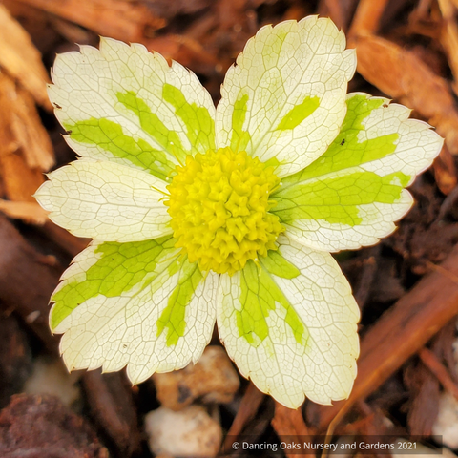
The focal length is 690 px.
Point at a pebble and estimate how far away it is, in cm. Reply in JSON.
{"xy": [199, 381], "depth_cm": 7.2}
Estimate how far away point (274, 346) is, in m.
0.063
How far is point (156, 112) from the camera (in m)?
0.067
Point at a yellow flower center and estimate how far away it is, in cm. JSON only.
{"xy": [223, 210], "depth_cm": 6.2}
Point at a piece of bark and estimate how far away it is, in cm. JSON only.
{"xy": [421, 398], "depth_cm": 7.1}
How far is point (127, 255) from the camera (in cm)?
6.7
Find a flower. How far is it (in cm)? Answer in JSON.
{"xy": [225, 208], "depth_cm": 6.2}
